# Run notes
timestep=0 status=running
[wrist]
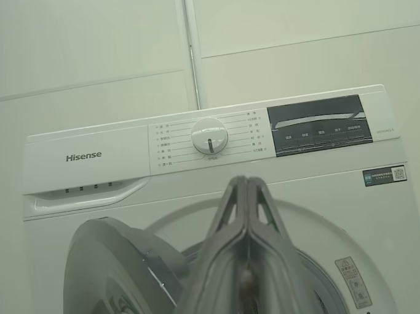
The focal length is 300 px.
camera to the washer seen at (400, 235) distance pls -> 16.5 inches
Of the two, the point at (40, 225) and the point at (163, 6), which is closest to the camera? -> The point at (40, 225)
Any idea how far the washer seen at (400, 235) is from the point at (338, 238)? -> 3.5 inches
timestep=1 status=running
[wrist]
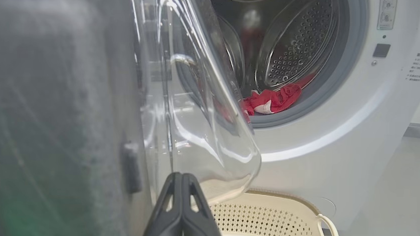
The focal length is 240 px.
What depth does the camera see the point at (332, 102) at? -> 20.4 inches
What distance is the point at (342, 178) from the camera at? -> 22.4 inches
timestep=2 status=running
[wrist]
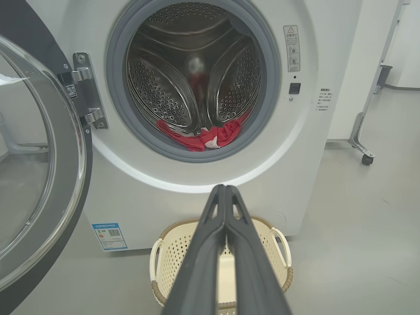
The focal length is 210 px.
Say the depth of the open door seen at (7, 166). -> 11.0 inches
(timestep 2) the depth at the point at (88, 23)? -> 15.1 inches
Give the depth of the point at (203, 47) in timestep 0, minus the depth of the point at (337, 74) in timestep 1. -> 18.6 inches
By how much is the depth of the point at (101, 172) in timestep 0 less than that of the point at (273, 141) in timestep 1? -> 3.7 inches
